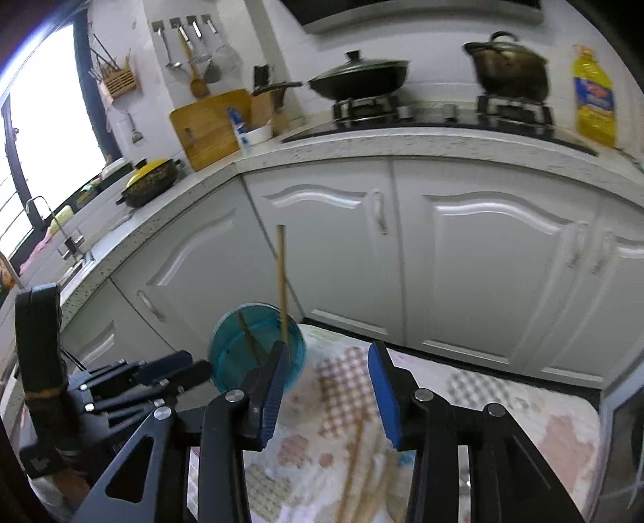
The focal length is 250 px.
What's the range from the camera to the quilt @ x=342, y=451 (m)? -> 0.268
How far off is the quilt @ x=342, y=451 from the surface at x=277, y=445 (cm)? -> 9.2
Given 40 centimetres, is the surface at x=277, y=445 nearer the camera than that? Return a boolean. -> True
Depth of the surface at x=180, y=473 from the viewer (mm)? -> 48
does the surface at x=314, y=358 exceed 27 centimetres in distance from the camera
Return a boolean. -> True
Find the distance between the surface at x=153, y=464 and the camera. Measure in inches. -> 1.6
